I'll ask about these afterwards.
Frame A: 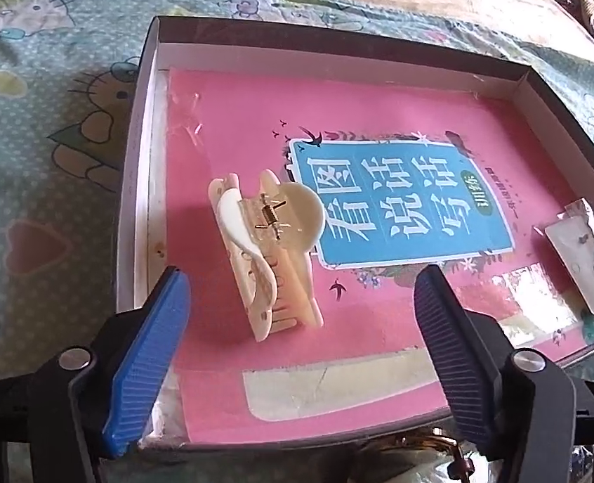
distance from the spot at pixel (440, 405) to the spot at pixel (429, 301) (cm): 8.9
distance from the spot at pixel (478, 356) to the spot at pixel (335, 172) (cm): 16.3
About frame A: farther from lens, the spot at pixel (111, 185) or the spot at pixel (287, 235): spot at pixel (111, 185)
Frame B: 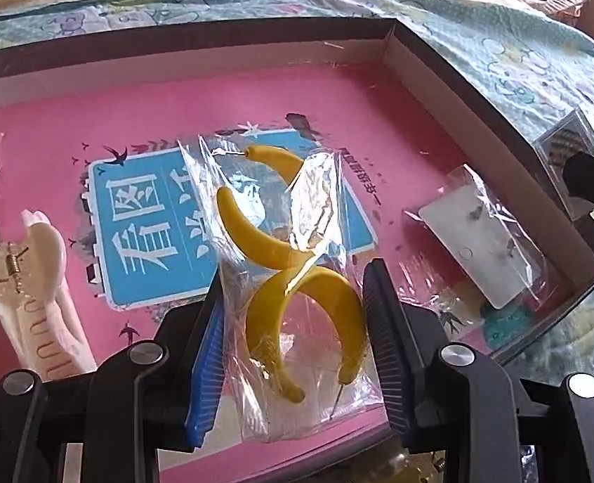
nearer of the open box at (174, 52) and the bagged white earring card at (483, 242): bagged white earring card
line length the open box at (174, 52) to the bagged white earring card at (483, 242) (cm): 19.9
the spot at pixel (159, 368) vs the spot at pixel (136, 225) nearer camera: spot at pixel (159, 368)
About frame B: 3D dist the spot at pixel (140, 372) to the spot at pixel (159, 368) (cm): 0.4
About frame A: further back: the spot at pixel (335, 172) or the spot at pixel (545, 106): spot at pixel (545, 106)
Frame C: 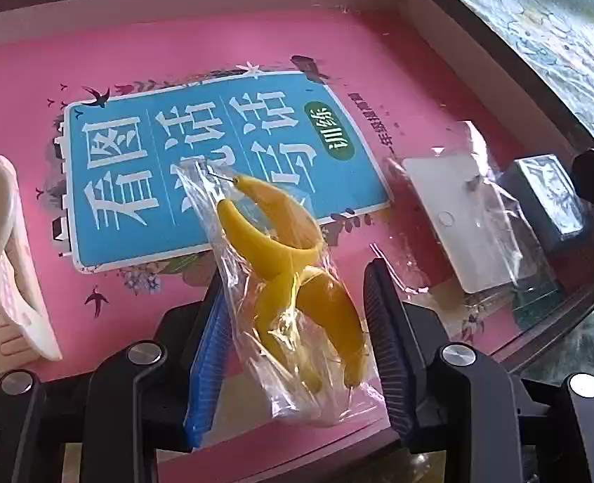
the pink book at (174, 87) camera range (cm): 17.8
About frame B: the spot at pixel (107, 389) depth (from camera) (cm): 7.0
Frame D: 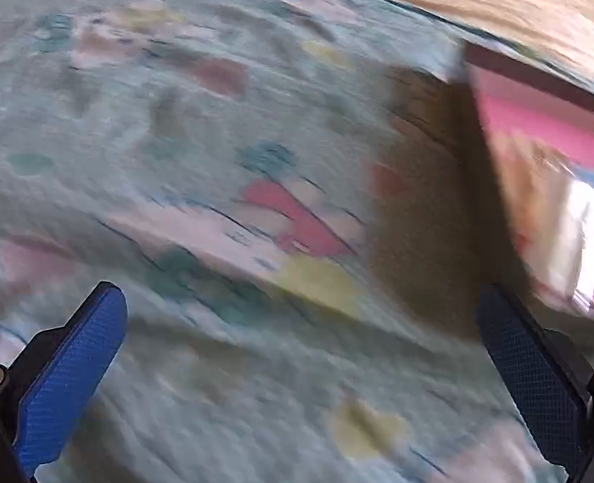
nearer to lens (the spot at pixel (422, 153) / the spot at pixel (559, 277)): spot at pixel (559, 277)
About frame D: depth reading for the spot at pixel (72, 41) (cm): 24.0
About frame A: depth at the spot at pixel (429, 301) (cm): 10.2
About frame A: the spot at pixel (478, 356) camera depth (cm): 7.7
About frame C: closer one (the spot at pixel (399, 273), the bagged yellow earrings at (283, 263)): bagged yellow earrings at (283, 263)
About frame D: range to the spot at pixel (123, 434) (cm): 13.1
